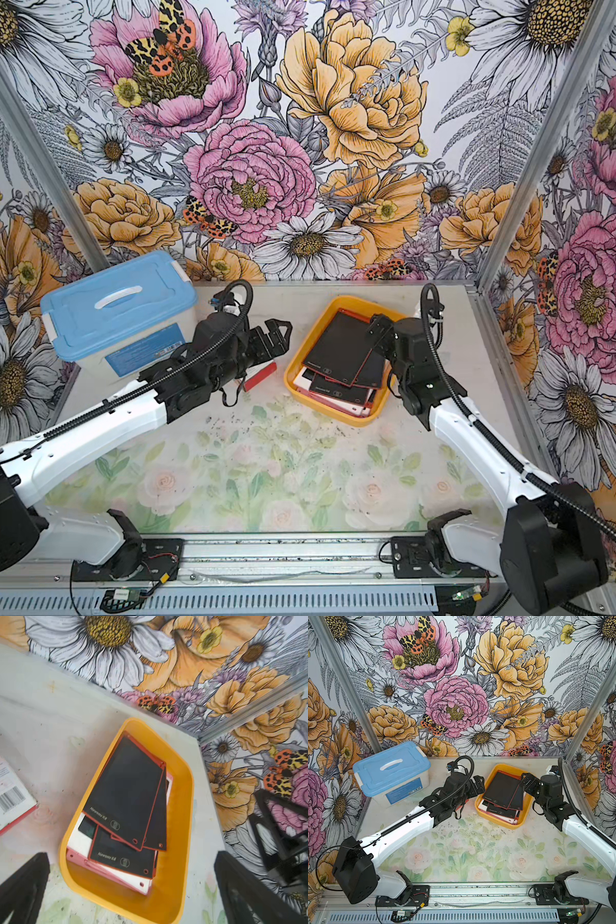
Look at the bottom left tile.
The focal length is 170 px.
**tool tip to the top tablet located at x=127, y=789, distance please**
Around 29.5cm to the top tablet located at x=127, y=789.

